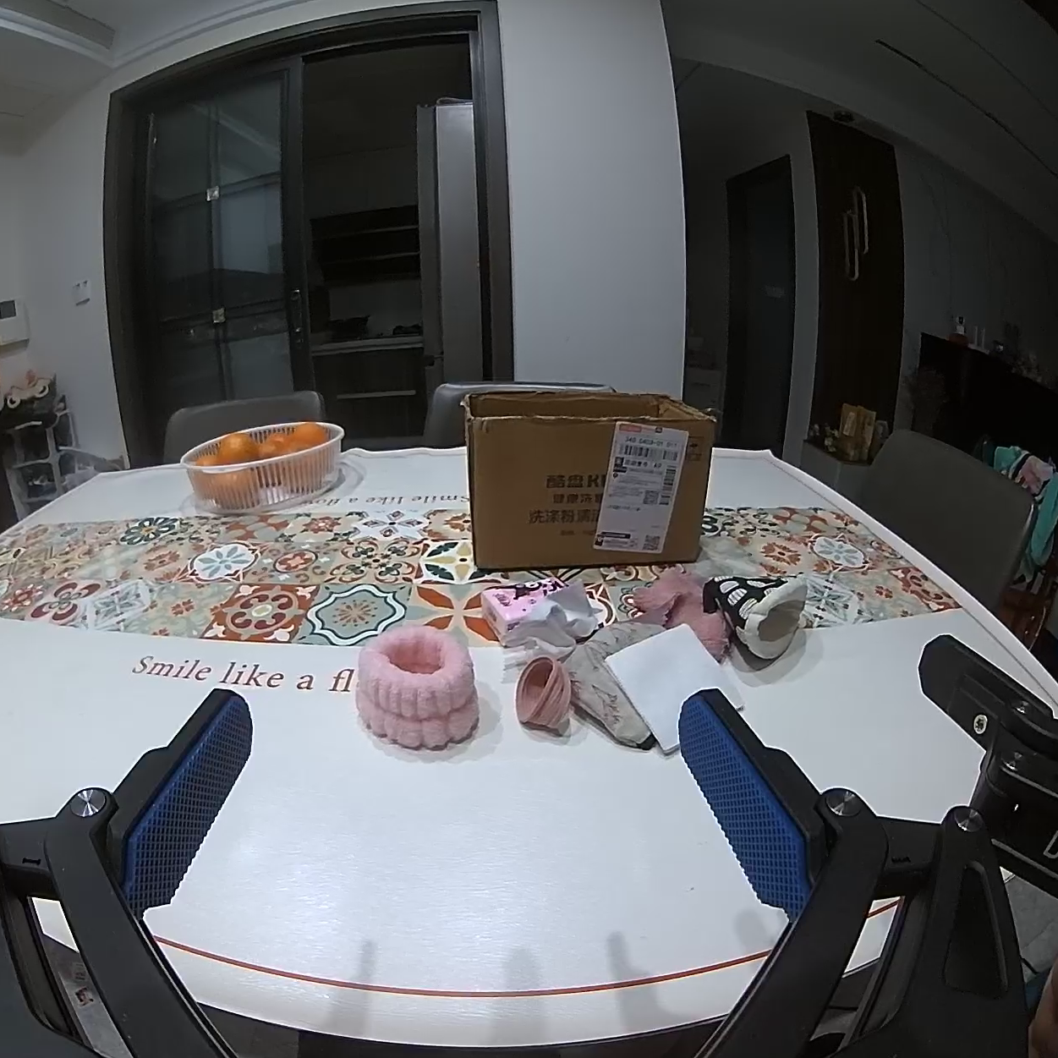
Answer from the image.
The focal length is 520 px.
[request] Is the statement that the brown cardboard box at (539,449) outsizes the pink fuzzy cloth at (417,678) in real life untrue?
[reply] no
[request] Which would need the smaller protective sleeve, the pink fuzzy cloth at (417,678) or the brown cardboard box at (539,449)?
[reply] the pink fuzzy cloth
